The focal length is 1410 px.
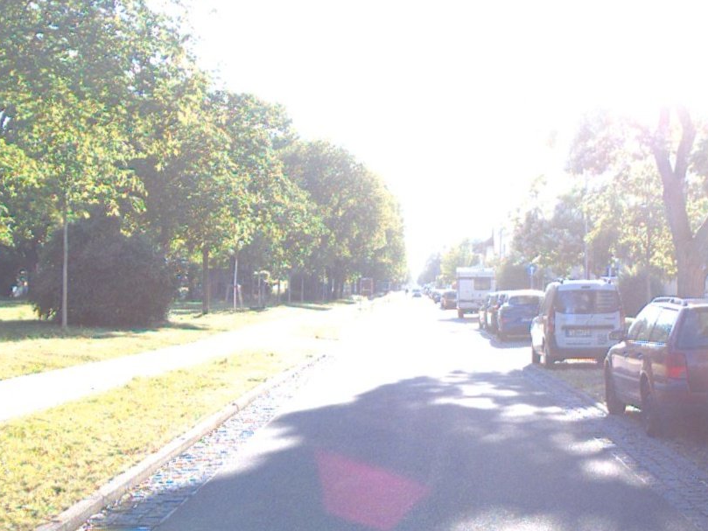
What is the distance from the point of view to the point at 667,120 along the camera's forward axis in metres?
44.6

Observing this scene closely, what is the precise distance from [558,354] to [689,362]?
44.8ft

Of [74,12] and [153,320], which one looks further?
[153,320]

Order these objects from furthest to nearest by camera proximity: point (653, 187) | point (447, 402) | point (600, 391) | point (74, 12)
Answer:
point (653, 187) → point (74, 12) → point (600, 391) → point (447, 402)

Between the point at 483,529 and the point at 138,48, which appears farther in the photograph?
the point at 138,48

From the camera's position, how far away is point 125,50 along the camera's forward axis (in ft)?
78.8

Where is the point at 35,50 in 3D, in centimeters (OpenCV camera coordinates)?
(-525, -339, 2390)

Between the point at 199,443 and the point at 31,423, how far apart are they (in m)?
1.78

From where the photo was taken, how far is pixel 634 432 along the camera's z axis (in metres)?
16.2

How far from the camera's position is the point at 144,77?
2600 centimetres

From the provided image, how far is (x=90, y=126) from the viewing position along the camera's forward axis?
2900 cm

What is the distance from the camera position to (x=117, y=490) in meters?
10.8

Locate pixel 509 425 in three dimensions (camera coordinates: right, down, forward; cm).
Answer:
(183, 180, 1650)

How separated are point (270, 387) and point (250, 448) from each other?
25.7 feet

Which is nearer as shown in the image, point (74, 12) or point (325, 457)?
point (325, 457)

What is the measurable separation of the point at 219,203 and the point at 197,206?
688 mm

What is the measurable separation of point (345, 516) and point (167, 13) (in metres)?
19.9

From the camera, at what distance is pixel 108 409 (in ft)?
56.0

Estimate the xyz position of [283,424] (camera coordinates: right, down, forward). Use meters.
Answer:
(-0.83, 1.79, 16.80)

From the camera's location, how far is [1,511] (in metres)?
9.66

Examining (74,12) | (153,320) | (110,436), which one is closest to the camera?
(110,436)

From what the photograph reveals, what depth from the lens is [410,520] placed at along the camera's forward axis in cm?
965

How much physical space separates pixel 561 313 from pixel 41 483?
19023mm
